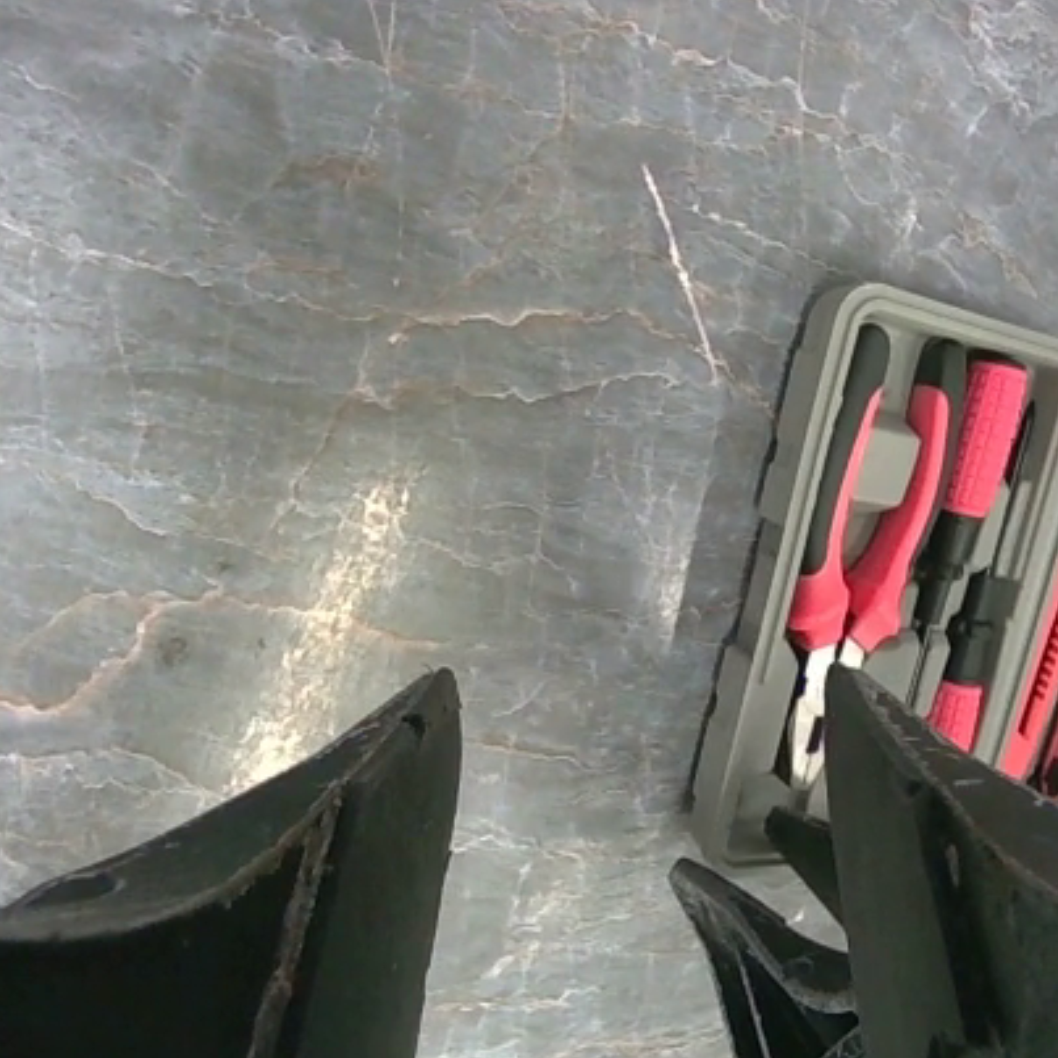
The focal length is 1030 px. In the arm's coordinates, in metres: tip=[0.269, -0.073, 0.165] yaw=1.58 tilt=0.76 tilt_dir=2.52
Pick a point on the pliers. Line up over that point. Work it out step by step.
Pliers: pixel (844, 610)
Going straight down, the gripper lands at: (363, 506)
Error right in the picture: about 0.149 m
Error up in the picture: about -0.046 m
Picture right, in the arm's axes = (cos(yaw), sin(yaw)) = (cos(1.58), sin(1.58)) = (-0.009, 1.000)
Picture up, in the arm's axes = (-sin(yaw), cos(yaw)) = (-1.000, -0.009)
Move = error right * picture right + error up * picture up = 0.149 * (-0.009, 1.000) + (-0.046) * (-1.000, -0.009) = (0.045, 0.149) m
New position = tip + move = (0.269, -0.073) + (0.045, 0.149) = (0.314, 0.076) m
Length of the move = sqrt(0.045^2 + 0.149^2) = 0.156 m
Already lined up (within 0.02 m)? 0.156 >= 0.02, so no
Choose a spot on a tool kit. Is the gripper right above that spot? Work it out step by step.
Tool kit: pixel (996, 531)
Going straight down, the gripper lands at: (363, 506)
Error right in the picture: about 0.226 m
Error up in the picture: about -0.030 m
Picture right, in the arm's axes = (cos(yaw), sin(yaw)) = (cos(1.58), sin(1.58)) = (-0.009, 1.000)
Picture up, in the arm's axes = (-sin(yaw), cos(yaw)) = (-1.000, -0.009)
Move = error right * picture right + error up * picture up = 0.226 * (-0.009, 1.000) + (-0.030) * (-1.000, -0.009) = (0.028, 0.226) m
New position = tip + move = (0.269, -0.073) + (0.028, 0.226) = (0.297, 0.153) m
Length of the move = sqrt(0.028^2 + 0.226^2) = 0.228 m
Lined up (within 0.02 m)? 0.228 >= 0.02, so no
